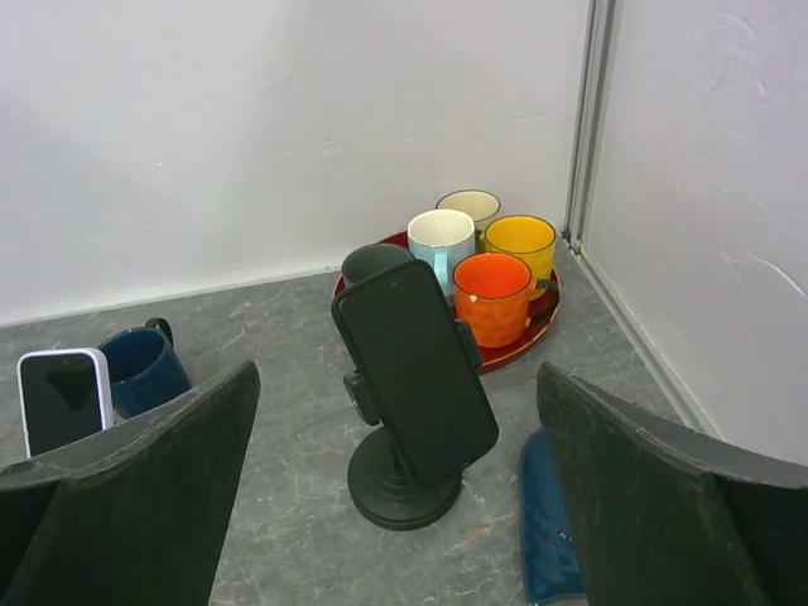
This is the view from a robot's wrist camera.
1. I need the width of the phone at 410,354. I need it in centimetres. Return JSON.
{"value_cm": 7.3}
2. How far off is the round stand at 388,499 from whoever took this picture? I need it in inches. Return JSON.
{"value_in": 18.0}
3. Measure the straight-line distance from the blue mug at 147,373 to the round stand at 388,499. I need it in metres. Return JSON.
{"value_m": 0.288}
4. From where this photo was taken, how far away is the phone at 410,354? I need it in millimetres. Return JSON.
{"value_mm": 330}
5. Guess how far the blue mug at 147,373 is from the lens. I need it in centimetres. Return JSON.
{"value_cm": 52.3}
